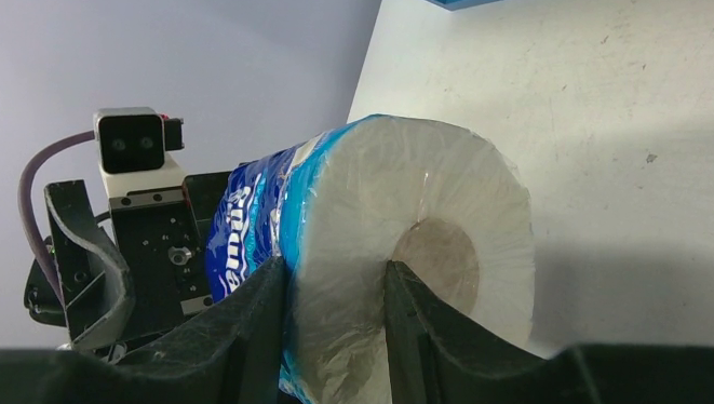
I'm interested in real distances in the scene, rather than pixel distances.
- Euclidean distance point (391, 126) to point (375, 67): 21 inches.
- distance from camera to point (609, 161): 10 inches.
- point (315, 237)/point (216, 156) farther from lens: Point (216, 156).
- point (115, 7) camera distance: 25 inches.
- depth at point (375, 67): 26 inches.
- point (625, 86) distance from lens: 10 inches.
